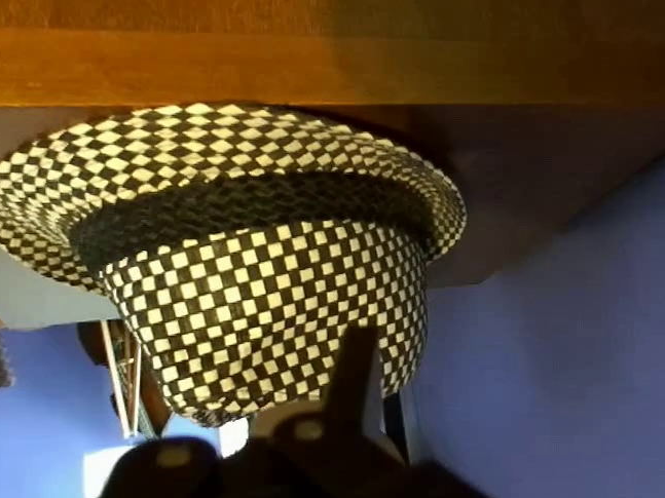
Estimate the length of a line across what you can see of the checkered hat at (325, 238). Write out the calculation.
True span ≈ 23.8 cm
Endpoints: (77, 286), (465, 212)
Apparent span = √((465 − 77)² + (286 − 212)²) = 395 px
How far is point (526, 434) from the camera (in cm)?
69.8
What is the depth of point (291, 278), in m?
0.345
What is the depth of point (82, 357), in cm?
485.8
